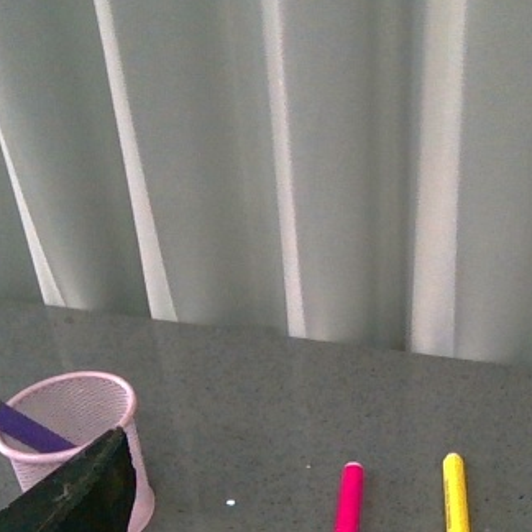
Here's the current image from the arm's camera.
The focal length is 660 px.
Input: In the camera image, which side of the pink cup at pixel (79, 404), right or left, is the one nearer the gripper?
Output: right
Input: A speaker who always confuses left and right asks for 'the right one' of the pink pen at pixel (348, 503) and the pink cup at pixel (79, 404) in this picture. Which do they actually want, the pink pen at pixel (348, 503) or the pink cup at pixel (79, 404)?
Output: the pink cup
